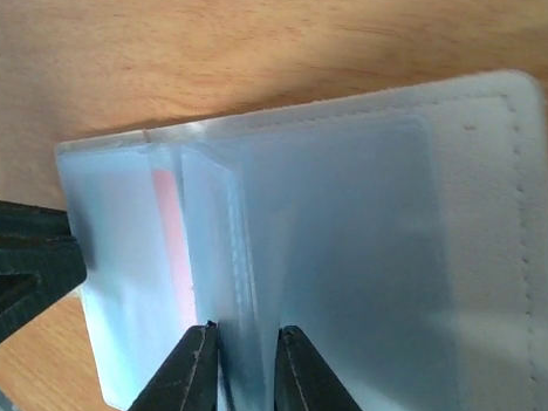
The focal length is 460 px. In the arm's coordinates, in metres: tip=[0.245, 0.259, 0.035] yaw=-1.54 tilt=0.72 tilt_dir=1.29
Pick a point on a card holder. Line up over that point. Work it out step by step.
Card holder: at (378, 221)
Spot straight below the gripper: (297, 312)
Gap right in the picture ≈ 0.018 m
Gap up in the picture ≈ 0.025 m
Picture right, in the arm's axes = (cos(yaw), sin(yaw)) = (cos(-1.54), sin(-1.54)) = (0.031, -1.000)
Picture up, in the arm's axes = (-sin(yaw), cos(yaw)) = (1.000, 0.031)
Move = gap right * picture right + gap up * picture up = 0.018 * (0.031, -1.000) + 0.025 * (1.000, 0.031) = (0.026, -0.017) m
Goal = tip + move = (0.245, 0.259) + (0.026, -0.017) = (0.271, 0.242) m
Length of the move = sqrt(0.026^2 + (-0.017)^2) = 0.031 m
Lined up before moving (within 0.02 m)? 0.031 >= 0.02, so no
